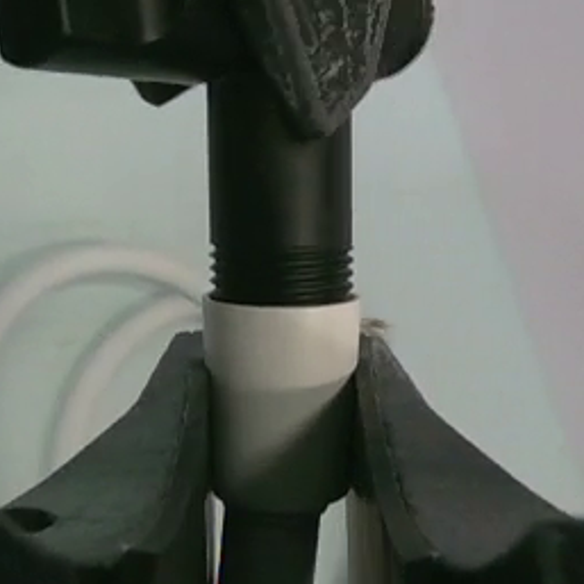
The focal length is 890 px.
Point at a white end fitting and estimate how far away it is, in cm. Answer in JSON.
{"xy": [280, 360], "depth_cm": 12.0}
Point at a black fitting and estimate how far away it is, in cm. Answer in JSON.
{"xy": [280, 205], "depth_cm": 11.8}
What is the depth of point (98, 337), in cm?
40.7
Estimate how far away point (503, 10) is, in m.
0.75
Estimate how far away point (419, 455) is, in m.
0.09
